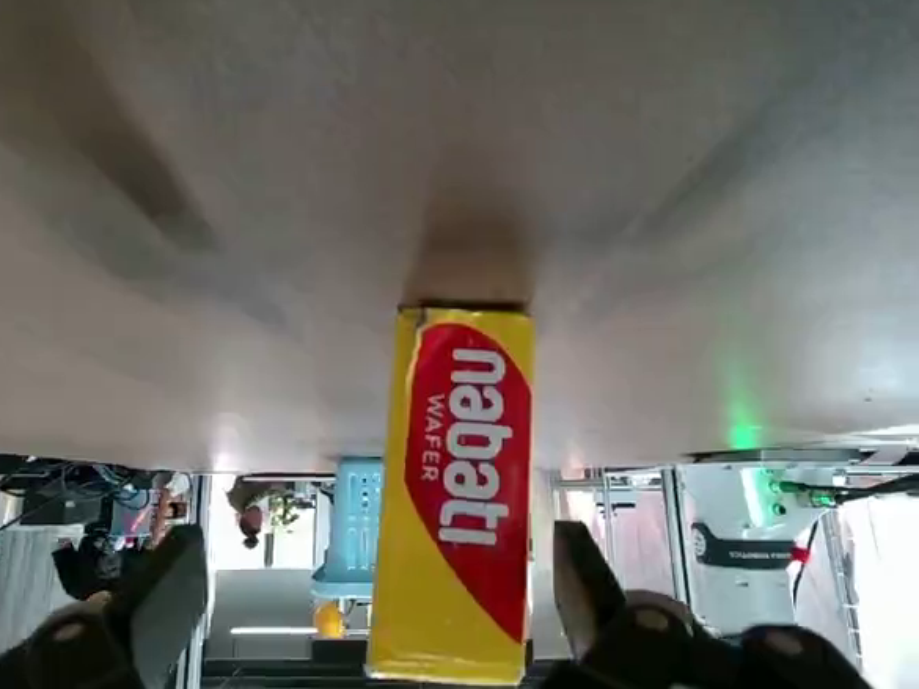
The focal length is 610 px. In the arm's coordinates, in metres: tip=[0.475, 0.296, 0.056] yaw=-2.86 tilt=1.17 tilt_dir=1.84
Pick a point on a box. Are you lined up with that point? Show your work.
Box: pixel (450, 614)
Where the gripper would land if it went straight down: (389, 312)
Error right in the picture ≈ 0.016 m
Error up in the picture ≈ 0.009 m (measured in the arm's xy plane; from this camera angle, the point appears below the landing spot)
Picture right, in the arm's axes = (cos(yaw), sin(yaw)) = (cos(-2.86), sin(-2.86)) = (-0.961, -0.278)
Picture up, in the arm's axes = (-sin(yaw), cos(yaw)) = (0.278, -0.961)
Move = error right · picture right + error up · picture up = 0.016 · (-0.961, -0.278) + 0.009 · (0.278, -0.961) = (-0.013, -0.013) m
New position = tip + move = (0.475, 0.296) + (-0.013, -0.013) = (0.462, 0.283) m
Distance to move = √((-0.013)² + (-0.013)²) = 0.018 m
Lined up (within 0.02 m)? 0.018 < 0.02, so yes
